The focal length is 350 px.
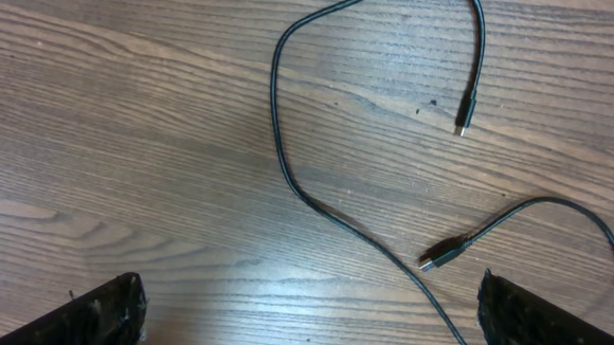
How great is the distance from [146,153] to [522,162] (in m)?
0.312

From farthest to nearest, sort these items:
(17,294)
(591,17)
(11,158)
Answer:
(17,294), (11,158), (591,17)

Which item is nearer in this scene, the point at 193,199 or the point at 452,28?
the point at 452,28

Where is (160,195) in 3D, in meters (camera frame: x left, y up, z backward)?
(0.126, -0.020, -0.299)

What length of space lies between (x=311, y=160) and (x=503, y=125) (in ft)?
0.514

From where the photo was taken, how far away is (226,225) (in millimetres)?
302

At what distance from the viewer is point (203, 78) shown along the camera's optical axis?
274 millimetres

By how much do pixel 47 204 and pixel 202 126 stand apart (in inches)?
6.31

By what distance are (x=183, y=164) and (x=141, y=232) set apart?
2.98 inches

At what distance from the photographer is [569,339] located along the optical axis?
62mm

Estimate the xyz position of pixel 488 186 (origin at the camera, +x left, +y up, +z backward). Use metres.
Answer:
(-0.152, -0.012, -0.282)

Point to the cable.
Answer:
[277, 138]

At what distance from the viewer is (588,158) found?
272 millimetres

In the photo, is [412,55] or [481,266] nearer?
[412,55]

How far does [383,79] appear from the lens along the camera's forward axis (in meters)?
0.267

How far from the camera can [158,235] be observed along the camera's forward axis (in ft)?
1.010

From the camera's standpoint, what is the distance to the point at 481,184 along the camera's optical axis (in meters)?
0.282

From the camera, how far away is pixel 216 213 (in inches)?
11.82
